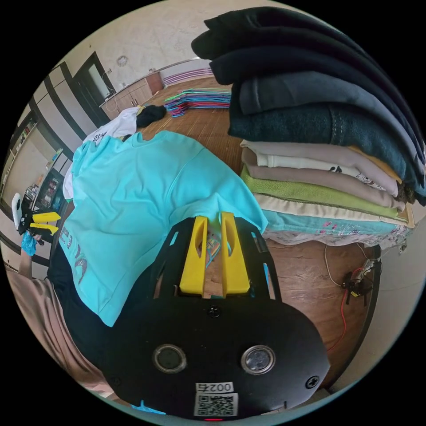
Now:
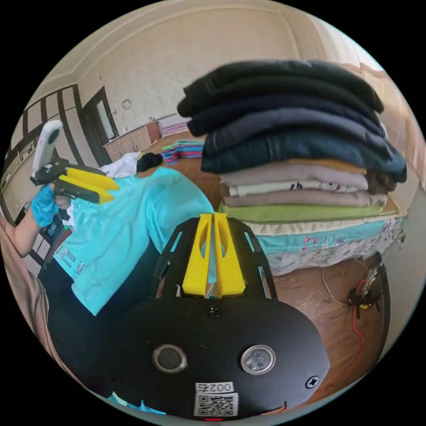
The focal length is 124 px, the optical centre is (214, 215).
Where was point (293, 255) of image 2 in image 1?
[308, 234]
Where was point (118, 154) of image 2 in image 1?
[116, 111]
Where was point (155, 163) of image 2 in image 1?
[158, 117]
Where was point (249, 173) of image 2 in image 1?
[289, 144]
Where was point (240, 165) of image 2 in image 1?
[288, 137]
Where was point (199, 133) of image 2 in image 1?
[227, 80]
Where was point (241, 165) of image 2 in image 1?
[289, 137]
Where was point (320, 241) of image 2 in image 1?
[338, 228]
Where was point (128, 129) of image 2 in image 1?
[125, 84]
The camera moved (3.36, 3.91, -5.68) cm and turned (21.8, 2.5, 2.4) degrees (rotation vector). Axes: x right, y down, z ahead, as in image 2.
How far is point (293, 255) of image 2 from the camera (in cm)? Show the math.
Match in image 1: (308, 234)
Lens distortion: too large to triangulate
Estimated depth ≈ 36.3 cm
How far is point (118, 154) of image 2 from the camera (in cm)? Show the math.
Match in image 1: (116, 111)
Lens distortion: too large to triangulate
Estimated depth ≈ 203.1 cm
